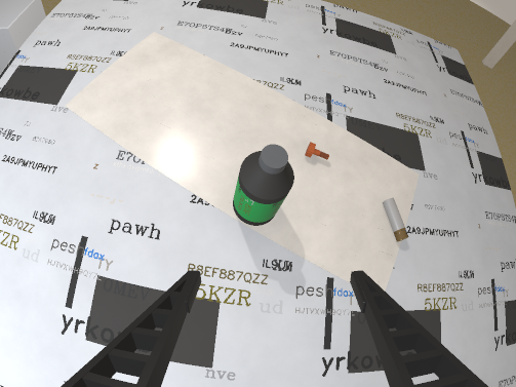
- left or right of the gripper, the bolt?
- Right
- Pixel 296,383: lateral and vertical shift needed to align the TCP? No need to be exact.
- Right: 1 in, then down: 10 in
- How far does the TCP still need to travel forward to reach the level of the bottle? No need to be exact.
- Roughly 8 in
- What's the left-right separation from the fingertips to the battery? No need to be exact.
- Right: 8 in
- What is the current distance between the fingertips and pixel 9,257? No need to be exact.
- Roughly 17 in
